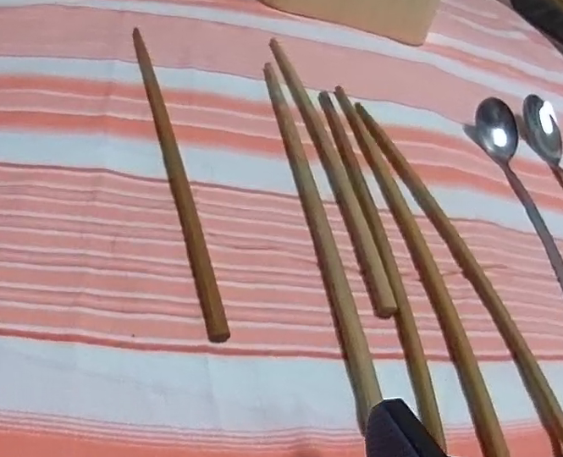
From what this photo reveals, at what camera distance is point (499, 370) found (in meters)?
0.184

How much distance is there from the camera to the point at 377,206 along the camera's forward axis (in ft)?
0.778

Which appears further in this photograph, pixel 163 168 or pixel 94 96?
pixel 94 96

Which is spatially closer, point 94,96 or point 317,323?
point 317,323

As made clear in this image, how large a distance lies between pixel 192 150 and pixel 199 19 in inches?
6.70

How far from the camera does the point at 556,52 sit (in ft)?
2.103

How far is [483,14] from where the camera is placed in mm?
659

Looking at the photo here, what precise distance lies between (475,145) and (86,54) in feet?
0.805

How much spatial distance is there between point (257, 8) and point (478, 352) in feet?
1.031

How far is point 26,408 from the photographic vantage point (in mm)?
120

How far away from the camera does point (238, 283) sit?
0.583 feet

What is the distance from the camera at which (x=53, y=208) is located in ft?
0.582

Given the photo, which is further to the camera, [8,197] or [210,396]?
[8,197]

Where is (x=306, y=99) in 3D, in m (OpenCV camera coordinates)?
(0.016, -0.072, 0.289)

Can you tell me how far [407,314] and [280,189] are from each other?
7.7 cm

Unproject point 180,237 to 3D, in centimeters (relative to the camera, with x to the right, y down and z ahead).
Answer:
(-3.6, 0.3, 18.6)

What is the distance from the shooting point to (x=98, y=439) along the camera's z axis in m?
0.121

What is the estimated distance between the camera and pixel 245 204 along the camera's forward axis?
210 millimetres

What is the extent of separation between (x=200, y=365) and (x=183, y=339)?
10mm

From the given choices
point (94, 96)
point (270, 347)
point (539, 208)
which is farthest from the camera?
point (539, 208)

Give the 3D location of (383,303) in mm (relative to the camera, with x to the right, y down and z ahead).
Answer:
(37, 26, 186)

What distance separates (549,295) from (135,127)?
213mm

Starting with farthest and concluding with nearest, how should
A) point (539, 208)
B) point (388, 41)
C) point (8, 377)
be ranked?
point (388, 41) → point (539, 208) → point (8, 377)
